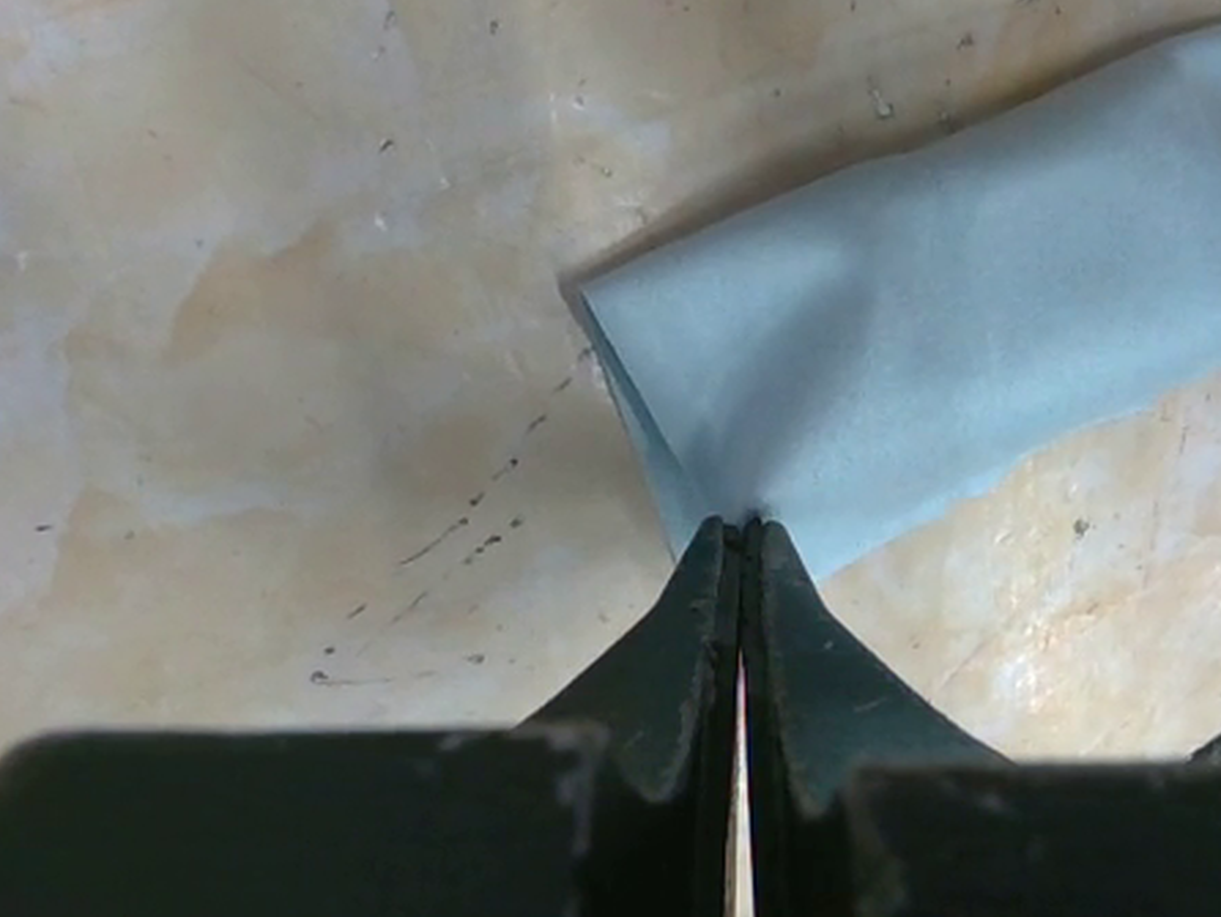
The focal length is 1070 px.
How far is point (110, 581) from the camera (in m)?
0.123
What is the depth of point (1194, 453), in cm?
21.8
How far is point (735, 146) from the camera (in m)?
0.143
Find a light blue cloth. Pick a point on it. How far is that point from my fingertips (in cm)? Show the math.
Where the fingertips would meet: pixel (746, 550), depth: about 14.9 cm
Light blue cloth: pixel (830, 362), depth: about 14.7 cm
Ahead = object depth - fingertip depth = 14.7 - 14.9 = -0.2 cm
Right of the fingertips: about 1.2 cm
Down from the fingertips: about -2.6 cm
Distance = sqrt(ahead^2 + right^2 + down^2) = sqrt((-0.2)^2 + 1.2^2 + (-2.6)^2) = 2.9 cm
